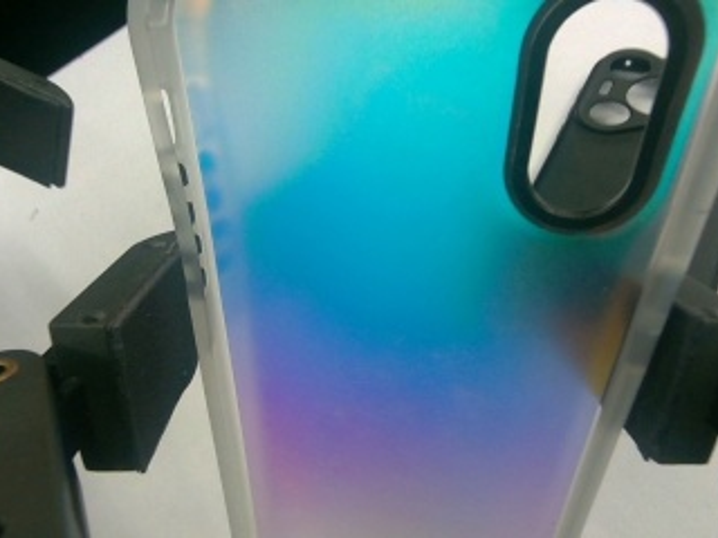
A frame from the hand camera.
Comparing the case at <407, 225> with the spot at <167, 514>, the object at greater depth is the spot at <167, 514>.
From the lens, the spot at <449, 182> is about 6.2 cm away.
Measured from the camera, the spot at <692, 377> is 7.5 cm away.
